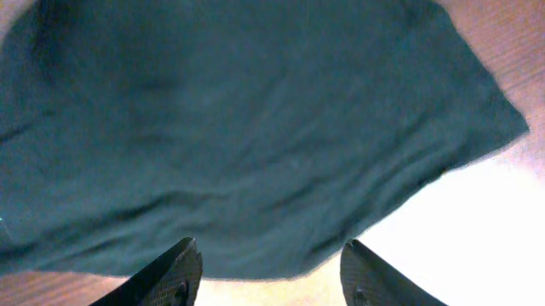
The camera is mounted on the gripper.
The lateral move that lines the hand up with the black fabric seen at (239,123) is 3cm to the left.
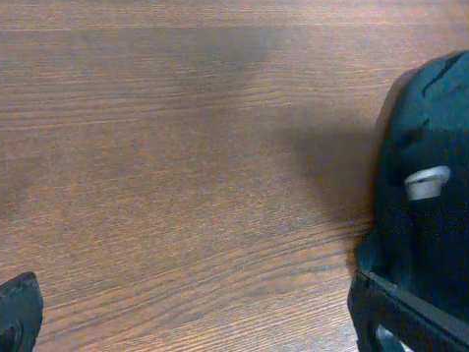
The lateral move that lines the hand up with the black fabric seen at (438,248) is 21cm to the right.
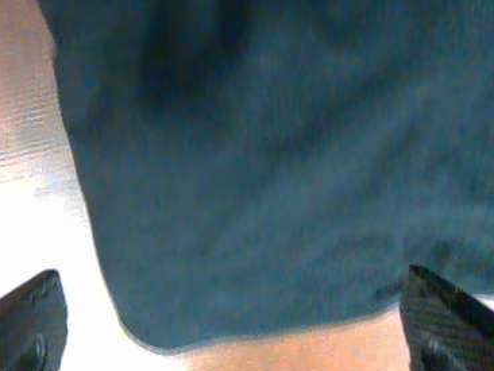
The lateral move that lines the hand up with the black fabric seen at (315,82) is 3cm to the right.
